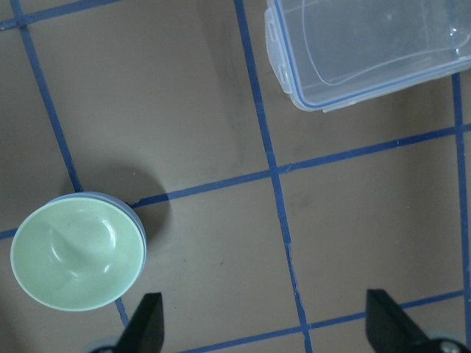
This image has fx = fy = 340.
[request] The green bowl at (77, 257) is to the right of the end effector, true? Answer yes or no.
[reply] No
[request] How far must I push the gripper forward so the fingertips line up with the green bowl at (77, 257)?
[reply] 10.5 in or so.
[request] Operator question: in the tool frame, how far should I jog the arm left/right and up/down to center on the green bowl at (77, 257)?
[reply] Move the gripper 8.5 in to the left and 3.0 in down.
